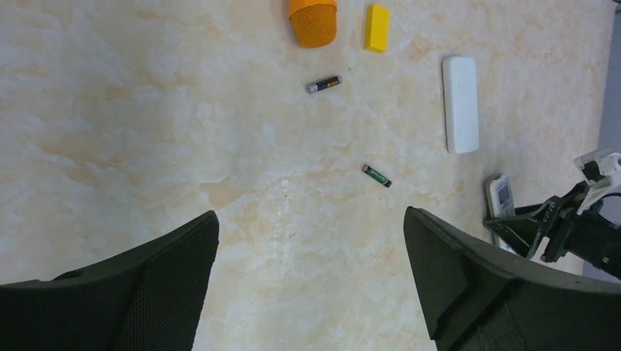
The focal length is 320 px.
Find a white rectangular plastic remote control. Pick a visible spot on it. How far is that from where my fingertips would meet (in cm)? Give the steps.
Where the fingertips would meet: pixel (315, 216), depth ~ 14.9 cm
White rectangular plastic remote control: pixel (460, 94), depth ~ 43.5 cm
Forward = object depth - fingertip depth = 43.5 - 14.9 = 28.6 cm
Right of the fingertips ~ 20.0 cm
Down from the fingertips ~ -13.1 cm
Straight-line distance = sqrt(forward**2 + right**2 + down**2) = sqrt(28.6**2 + 20.0**2 + (-13.1)**2) = 37.3 cm
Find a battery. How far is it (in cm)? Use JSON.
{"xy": [315, 87], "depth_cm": 34.0}
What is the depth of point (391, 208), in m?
0.412
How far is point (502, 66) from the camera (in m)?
0.502
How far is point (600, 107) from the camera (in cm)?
66.8
